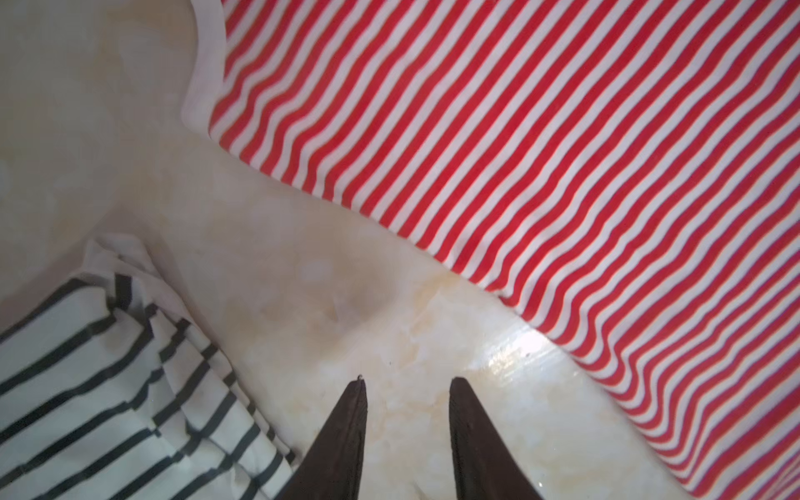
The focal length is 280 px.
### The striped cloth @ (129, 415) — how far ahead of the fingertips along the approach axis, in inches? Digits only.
0.9

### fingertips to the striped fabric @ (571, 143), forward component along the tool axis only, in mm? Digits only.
69

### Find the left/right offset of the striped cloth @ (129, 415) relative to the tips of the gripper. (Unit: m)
0.126 left

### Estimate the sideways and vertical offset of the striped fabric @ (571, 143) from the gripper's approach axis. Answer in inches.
3.1 right; 2.7 up

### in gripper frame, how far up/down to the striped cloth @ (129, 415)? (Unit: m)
0.038 down

